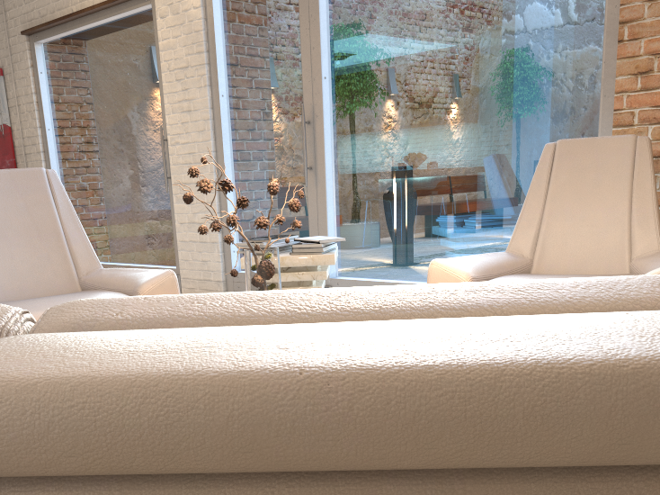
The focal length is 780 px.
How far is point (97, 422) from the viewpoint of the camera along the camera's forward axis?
610mm

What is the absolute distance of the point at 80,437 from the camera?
24.1 inches

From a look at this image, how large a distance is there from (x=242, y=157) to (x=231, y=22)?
89cm

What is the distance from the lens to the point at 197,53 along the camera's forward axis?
604cm

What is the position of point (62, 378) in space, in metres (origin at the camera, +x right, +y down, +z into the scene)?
(-0.22, 0.11, 0.63)

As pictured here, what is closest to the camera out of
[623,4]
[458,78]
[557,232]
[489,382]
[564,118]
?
[489,382]

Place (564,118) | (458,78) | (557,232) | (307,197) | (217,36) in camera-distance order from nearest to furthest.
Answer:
(557,232)
(564,118)
(458,78)
(307,197)
(217,36)

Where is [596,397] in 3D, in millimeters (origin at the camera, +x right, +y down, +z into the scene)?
(203, 113, 595)

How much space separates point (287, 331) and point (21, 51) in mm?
7807

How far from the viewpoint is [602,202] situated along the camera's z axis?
3.64 meters

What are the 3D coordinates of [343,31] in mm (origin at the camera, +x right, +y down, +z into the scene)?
(78, -1295, 5224)

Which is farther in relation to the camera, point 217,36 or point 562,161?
point 217,36

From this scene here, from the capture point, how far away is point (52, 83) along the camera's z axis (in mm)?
7621

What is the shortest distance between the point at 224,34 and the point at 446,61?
192cm

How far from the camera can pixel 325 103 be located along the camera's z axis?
5.32 m

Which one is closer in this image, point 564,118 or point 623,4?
point 623,4

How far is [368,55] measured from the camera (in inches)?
201

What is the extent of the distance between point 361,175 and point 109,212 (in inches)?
118

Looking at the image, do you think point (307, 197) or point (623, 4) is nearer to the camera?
point (623, 4)

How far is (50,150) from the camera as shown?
7.72 m

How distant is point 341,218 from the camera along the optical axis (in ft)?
17.6

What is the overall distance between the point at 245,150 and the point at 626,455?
17.9 feet

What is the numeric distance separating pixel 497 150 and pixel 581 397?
4.07 m
